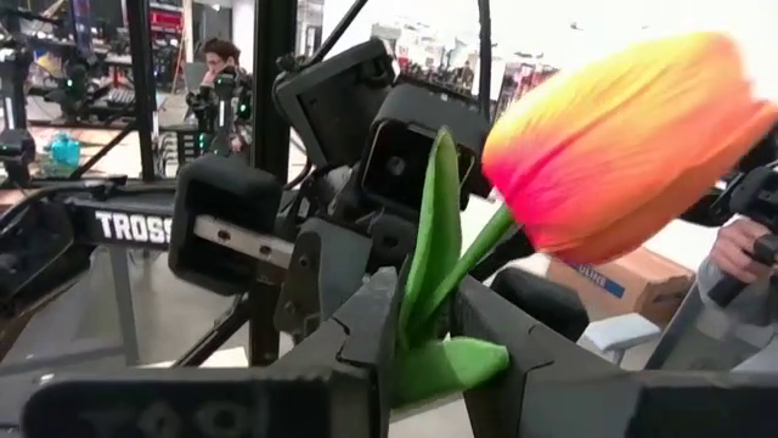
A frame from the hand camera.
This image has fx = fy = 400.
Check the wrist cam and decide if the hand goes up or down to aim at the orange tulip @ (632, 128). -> Up
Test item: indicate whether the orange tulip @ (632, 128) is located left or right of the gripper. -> Right
